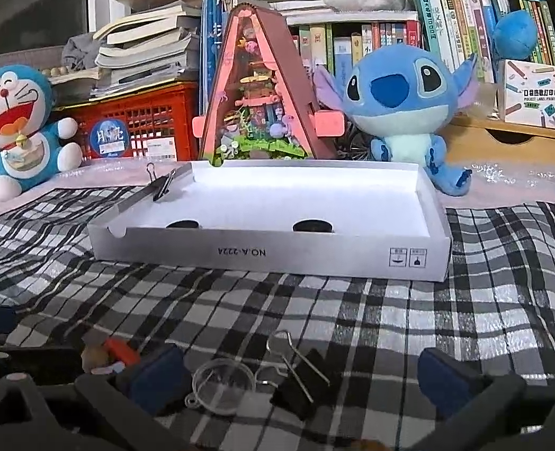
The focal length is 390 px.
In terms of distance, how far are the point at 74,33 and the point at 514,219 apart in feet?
3.252

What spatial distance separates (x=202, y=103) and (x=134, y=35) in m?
0.176

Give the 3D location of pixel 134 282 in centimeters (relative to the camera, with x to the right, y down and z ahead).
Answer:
(-11.3, 4.3, 29.4)

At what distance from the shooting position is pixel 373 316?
23.7cm

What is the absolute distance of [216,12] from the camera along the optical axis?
57.1 cm

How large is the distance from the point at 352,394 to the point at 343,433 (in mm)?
25

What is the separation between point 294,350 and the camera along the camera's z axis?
21.3cm

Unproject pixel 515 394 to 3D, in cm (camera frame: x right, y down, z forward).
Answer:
(5.1, 3.6, 6.8)

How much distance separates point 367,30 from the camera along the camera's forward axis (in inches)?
21.78

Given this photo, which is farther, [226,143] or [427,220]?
[226,143]

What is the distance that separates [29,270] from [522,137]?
644 mm

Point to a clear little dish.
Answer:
(222,386)

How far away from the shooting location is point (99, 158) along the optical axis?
2.396 feet

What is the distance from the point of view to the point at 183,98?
24.34 inches

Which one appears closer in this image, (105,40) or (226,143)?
(226,143)

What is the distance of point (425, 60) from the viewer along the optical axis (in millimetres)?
427

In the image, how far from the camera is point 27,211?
0.485m

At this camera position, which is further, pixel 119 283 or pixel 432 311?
pixel 119 283

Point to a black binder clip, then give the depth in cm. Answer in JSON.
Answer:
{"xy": [304, 383], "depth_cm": 18.7}
